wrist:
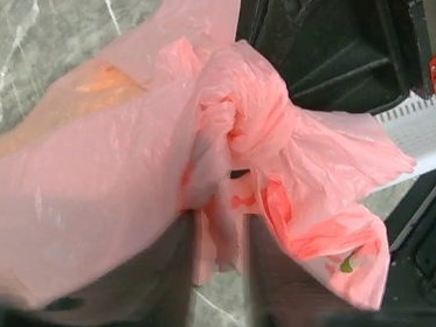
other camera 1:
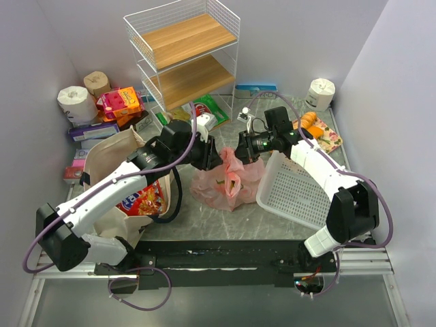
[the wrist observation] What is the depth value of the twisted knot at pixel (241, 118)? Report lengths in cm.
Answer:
The camera sees the twisted knot at pixel (241, 118) at a depth of 14.1 cm.
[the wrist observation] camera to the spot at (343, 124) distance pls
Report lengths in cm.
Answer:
From the lens, the spot at (343, 124) is about 16.1 cm away.
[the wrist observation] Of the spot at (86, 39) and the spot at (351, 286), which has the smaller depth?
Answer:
Looking at the spot at (86, 39) and the spot at (351, 286), what sits nearer the lens is the spot at (351, 286).
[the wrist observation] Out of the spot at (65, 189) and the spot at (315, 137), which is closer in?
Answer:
Weighing the spot at (65, 189) against the spot at (315, 137) for camera distance, the nearer is the spot at (315, 137).
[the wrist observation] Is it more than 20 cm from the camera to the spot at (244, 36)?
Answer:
no
